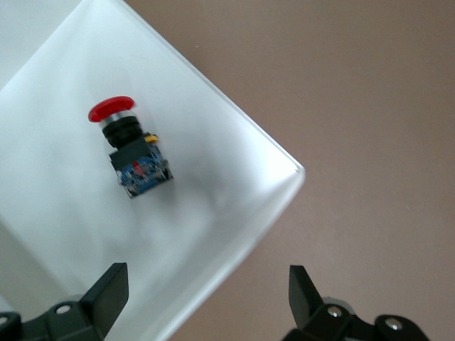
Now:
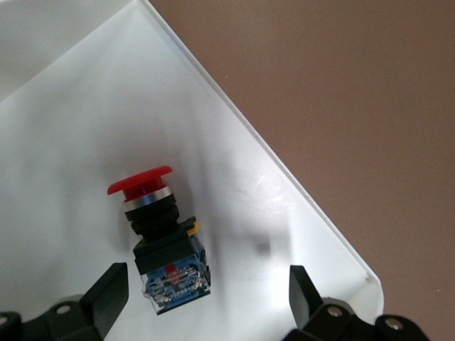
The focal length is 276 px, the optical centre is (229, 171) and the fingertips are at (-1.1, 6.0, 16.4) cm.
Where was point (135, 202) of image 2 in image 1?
[106, 121]
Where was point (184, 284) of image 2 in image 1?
[146, 175]
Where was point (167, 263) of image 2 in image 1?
[133, 160]
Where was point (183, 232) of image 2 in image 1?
[142, 138]
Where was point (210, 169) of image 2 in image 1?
[167, 101]
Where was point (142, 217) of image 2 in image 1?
[111, 129]
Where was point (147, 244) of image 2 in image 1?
[117, 149]
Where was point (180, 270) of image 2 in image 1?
[142, 165]
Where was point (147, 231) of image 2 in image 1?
[117, 140]
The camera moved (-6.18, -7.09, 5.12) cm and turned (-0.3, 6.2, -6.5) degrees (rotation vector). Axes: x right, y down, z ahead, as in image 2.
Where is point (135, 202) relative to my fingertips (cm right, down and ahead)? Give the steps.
Match in image 1: (106, 121)
Lens distortion: small
With the camera's turn undone = (106, 121) rotated by (0.3, -6.2, 6.5) degrees = (75, 101)
Shift in y = 101 - 202 = -101 px
Pixels from centre = 101 - 171 = -70 px
Depth = (focal length * move down - pixels from centre * move ahead) / shift = (276 * (-7.09) - (-70) * 5.12) / (-101) = (-1956.84 - (-358.4)) / (-101) = -1598.44 / (-101) = 15.8 cm
Right of the camera = (x - centre x) * depth / focal length = (135 - 229) * 15.8 / 276 = -5.4 cm
Down from the camera = (y - centre y) * depth / focal length = (202 - 171) * 15.8 / 276 = 1.8 cm
From the fingertips = (right, down, depth) - fingertips = (-5.4, 1.8, 15.8) - (-1.1, 6.0, 16.4) = (-4.3, -4.2, -0.6) cm
Is that point where the fingertips would close? no
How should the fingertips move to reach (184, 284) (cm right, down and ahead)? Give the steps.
Match in image 1: (146, 175)
Lens distortion: small
With the camera's turn undone = (146, 175) rotated by (0.3, -6.2, 6.5) degrees = (112, 162)
Shift in y = 162 - 284 = -122 px
Pixels from centre = 162 - 171 = -9 px
Depth = (focal length * move down - pixels from centre * move ahead) / shift = (276 * (-7.09) - (-9) * 5.12) / (-122) = (-1956.84 - (-46.08)) / (-122) = -1910.76 / (-122) = 15.7 cm
Right of the camera = (x - centre x) * depth / focal length = (184 - 229) * 15.7 / 276 = -2.6 cm
Down from the camera = (y - centre y) * depth / focal length = (284 - 171) * 15.7 / 276 = 6.4 cm
From the fingertips = (right, down, depth) - fingertips = (-2.6, 6.4, 15.7) - (-1.1, 6.0, 16.4) = (-1.5, 0.4, -0.7) cm
Is that point where the fingertips would close? yes
